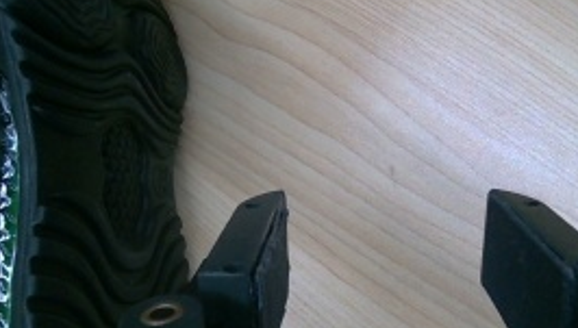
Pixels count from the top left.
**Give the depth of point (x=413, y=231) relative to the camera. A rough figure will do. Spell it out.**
eighteen centimetres

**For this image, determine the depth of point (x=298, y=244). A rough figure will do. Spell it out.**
nineteen centimetres

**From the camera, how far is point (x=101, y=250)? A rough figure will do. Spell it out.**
fourteen centimetres

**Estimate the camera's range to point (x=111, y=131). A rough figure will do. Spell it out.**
sixteen centimetres

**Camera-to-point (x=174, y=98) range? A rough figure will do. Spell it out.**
nineteen centimetres

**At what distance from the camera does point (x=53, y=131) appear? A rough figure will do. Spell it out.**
thirteen centimetres

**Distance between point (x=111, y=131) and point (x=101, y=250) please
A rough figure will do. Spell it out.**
four centimetres

